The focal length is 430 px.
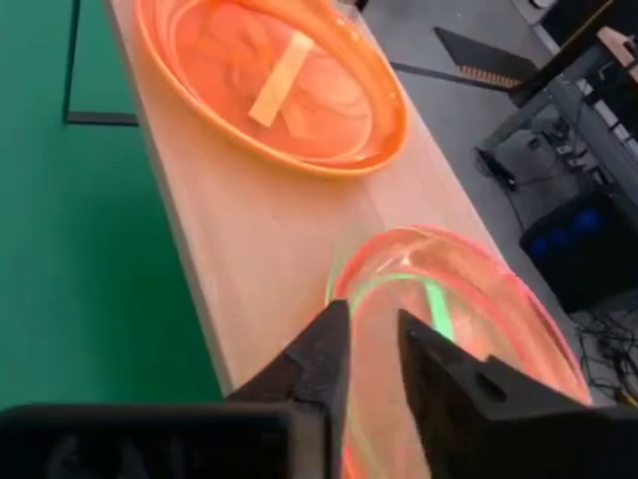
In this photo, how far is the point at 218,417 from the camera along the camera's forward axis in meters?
0.04

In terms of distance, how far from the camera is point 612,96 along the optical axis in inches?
86.37

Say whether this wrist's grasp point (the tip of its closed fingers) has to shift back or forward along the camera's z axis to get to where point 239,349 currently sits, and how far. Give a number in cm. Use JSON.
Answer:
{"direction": "forward", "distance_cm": 4.3}

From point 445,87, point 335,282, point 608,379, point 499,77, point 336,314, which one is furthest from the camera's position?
point 499,77

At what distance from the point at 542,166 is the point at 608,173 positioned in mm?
527

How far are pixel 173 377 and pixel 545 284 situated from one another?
2.26 metres

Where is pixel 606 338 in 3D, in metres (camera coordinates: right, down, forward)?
(1.509, 0.519, 2.202)

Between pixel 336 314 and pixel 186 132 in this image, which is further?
pixel 186 132

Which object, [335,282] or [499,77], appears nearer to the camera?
[335,282]

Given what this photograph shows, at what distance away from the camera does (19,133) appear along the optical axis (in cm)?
30.4

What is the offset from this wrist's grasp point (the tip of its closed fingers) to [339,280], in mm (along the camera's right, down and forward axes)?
(-3, -2, 76)

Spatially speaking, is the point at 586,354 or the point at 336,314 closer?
the point at 336,314

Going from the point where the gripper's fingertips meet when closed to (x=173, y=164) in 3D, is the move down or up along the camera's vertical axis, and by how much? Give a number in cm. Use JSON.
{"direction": "up", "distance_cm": 5.0}

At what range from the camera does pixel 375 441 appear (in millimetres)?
151

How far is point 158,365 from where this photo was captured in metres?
0.27

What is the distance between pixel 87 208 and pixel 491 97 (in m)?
3.09

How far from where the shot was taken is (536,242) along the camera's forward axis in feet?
7.17

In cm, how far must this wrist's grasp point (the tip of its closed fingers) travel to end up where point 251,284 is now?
7.0

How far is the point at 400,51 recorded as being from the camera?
2567 millimetres

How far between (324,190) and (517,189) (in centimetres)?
248.0

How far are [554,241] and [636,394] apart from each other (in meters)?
0.86

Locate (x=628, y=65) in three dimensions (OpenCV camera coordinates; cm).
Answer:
(144.6, -81.2, 196.6)

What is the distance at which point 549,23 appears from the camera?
14.197 feet

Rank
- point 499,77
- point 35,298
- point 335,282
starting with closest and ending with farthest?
point 335,282 → point 35,298 → point 499,77

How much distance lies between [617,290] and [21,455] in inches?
95.15

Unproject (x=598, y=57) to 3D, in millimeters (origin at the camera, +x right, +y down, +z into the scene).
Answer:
(1412, -916, 2124)

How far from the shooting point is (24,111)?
12.40 inches
